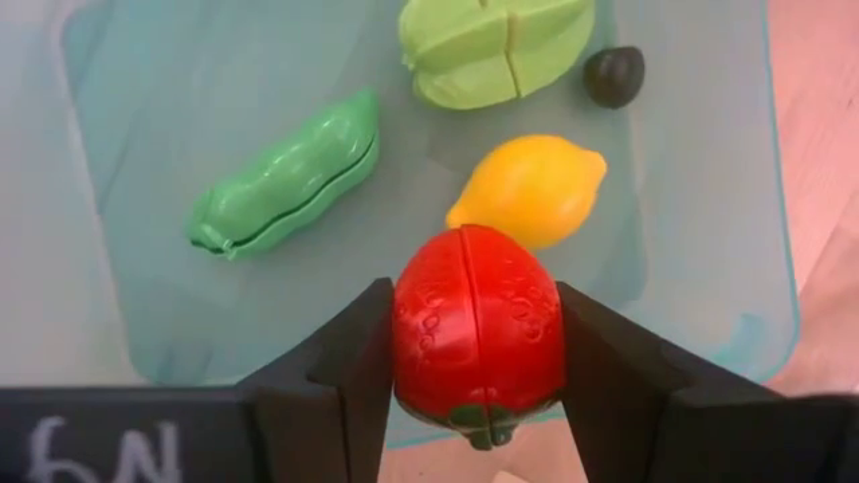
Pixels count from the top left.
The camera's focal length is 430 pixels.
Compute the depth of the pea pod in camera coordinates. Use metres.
0.157 m.

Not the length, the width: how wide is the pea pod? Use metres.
0.031 m.

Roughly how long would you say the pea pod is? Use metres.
0.081 m.

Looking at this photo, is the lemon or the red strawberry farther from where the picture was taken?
The lemon.

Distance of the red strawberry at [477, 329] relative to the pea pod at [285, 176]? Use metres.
0.105 m.

